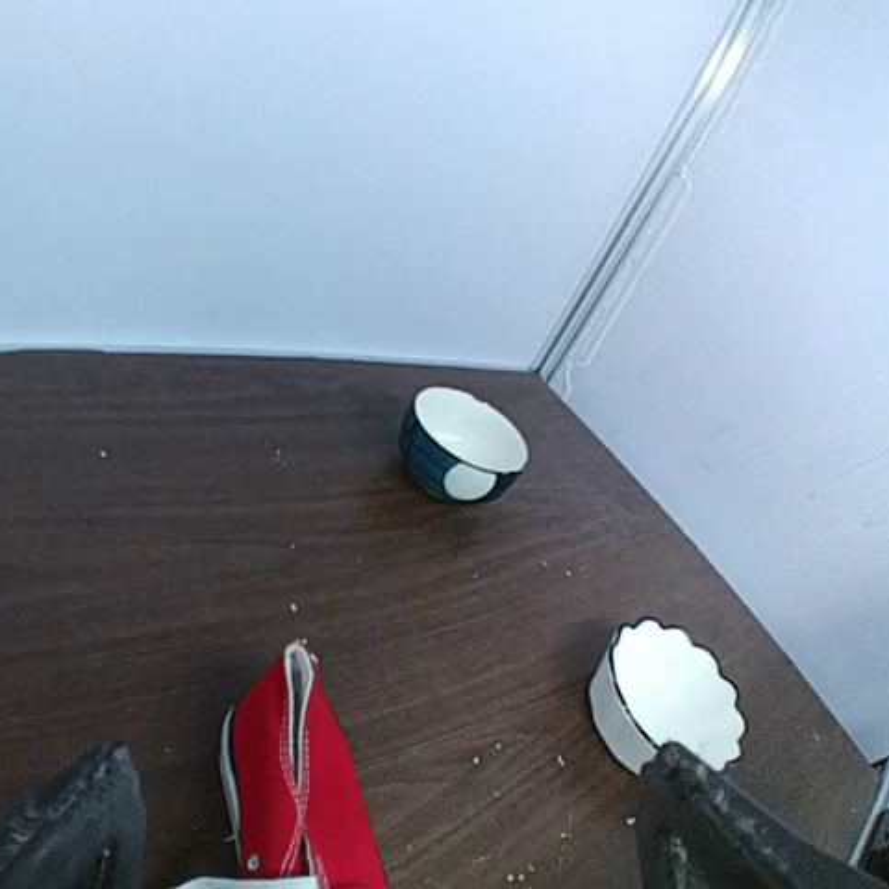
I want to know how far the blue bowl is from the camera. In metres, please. 0.492
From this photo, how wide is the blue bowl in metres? 0.104
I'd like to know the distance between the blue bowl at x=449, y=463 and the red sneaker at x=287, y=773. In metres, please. 0.293
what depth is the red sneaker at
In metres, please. 0.249
